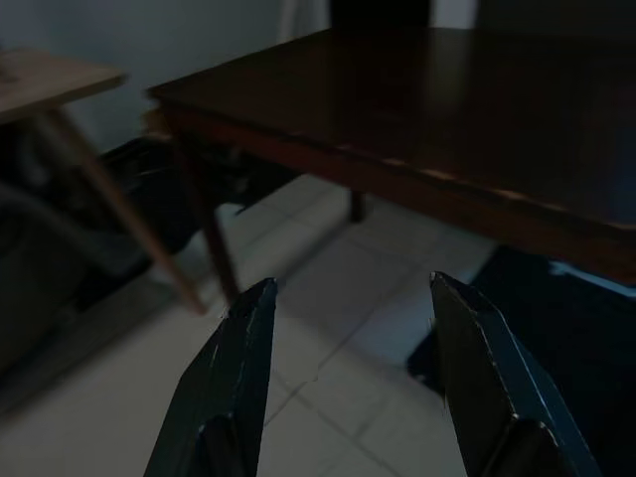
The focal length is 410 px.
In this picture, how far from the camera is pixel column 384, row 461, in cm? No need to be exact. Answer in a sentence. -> The depth of pixel column 384, row 461 is 80 centimeters.
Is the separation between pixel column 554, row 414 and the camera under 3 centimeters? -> no
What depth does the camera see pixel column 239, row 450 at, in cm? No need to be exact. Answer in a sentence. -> The distance from the camera to pixel column 239, row 450 is 7 centimeters.
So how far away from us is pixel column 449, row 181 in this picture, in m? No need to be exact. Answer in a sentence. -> Pixel column 449, row 181 is at a depth of 0.41 meters.
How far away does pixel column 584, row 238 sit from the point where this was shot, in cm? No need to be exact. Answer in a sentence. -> From where the picture was taken, pixel column 584, row 238 is about 35 centimeters away.
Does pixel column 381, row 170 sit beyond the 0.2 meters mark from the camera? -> yes
